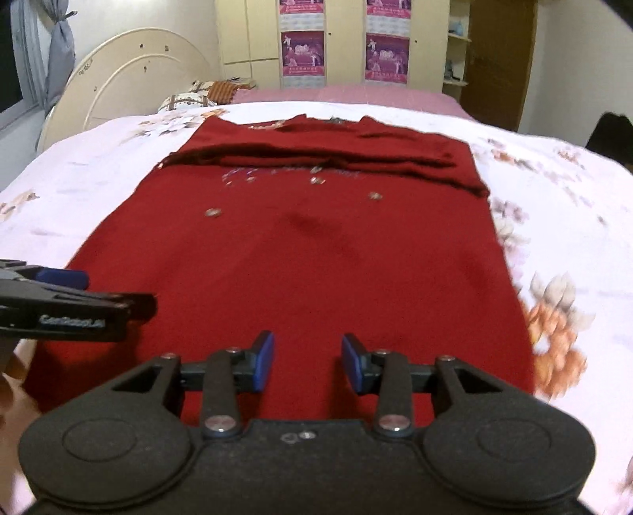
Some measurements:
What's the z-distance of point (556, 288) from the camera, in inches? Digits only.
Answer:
8.3
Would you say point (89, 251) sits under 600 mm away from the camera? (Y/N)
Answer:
Y
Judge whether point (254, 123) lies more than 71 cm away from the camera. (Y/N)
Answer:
N
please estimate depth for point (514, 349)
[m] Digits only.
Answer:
0.159
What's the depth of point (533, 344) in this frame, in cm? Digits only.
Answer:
17.3
